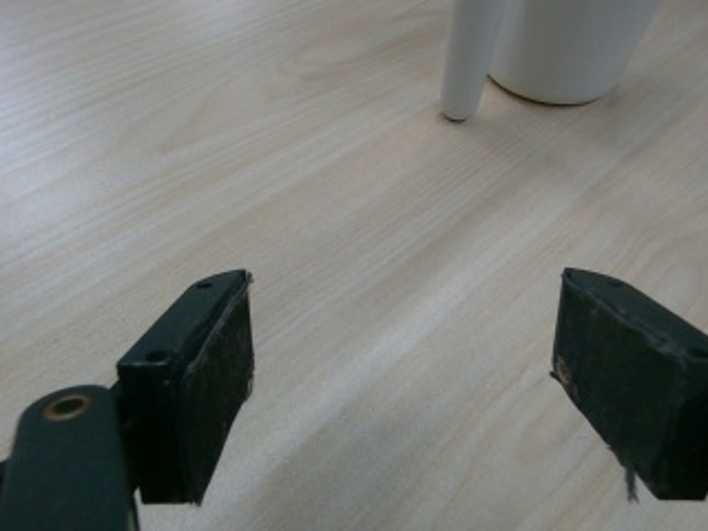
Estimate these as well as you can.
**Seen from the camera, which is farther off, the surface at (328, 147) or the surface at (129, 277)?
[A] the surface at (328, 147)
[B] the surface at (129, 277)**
[A]

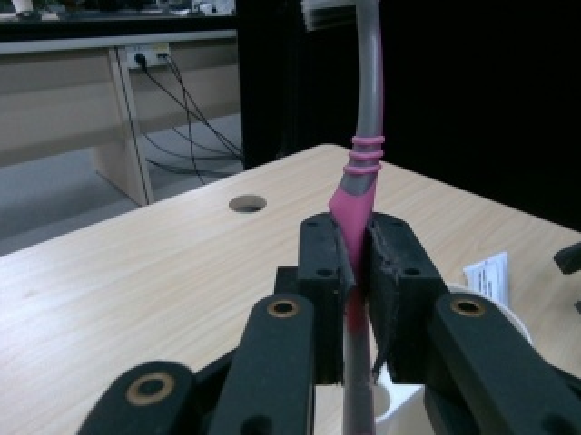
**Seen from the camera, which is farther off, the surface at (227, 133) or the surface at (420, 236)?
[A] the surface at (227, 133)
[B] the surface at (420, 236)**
[A]

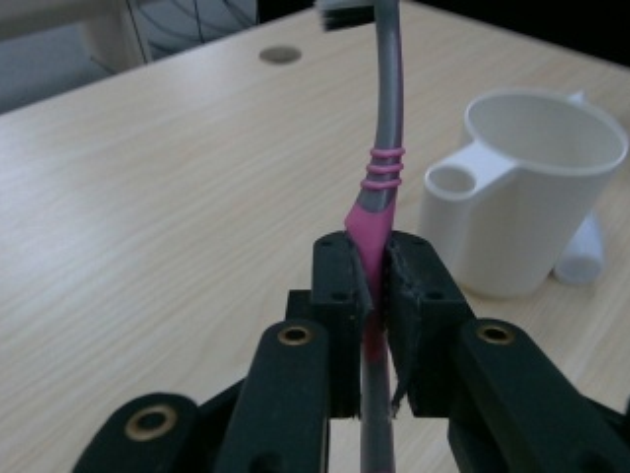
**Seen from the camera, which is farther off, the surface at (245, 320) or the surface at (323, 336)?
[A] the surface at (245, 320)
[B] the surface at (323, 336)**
[A]

